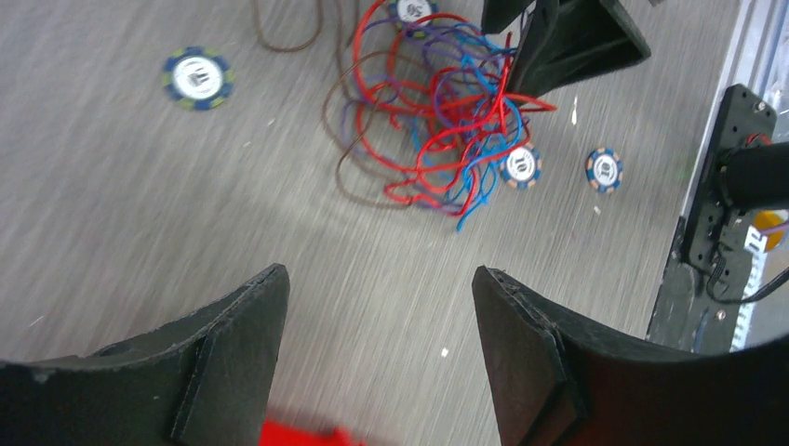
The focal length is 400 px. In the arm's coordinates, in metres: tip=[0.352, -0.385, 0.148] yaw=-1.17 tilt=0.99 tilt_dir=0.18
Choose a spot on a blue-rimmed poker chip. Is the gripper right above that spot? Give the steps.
Blue-rimmed poker chip: pixel (198, 78)
Where the gripper would land: (327, 265)
Gap right in the picture ≈ -0.085 m
Gap up in the picture ≈ 0.118 m
Picture right, in the arm's axes = (cos(yaw), sin(yaw)) = (cos(-1.17), sin(-1.17)) = (0.390, -0.921)
Picture up, in the arm's axes = (-sin(yaw), cos(yaw)) = (0.921, 0.390)
Move = gap right × picture right + gap up × picture up = -0.085 × (0.390, -0.921) + 0.118 × (0.921, 0.390) = (0.076, 0.124) m
New position = tip + move = (0.352, -0.385) + (0.076, 0.124) = (0.428, -0.261) m
Distance to move = √(0.076² + 0.124²) = 0.145 m
Lined up (within 0.02 m)? 0.145 ≥ 0.02, so no
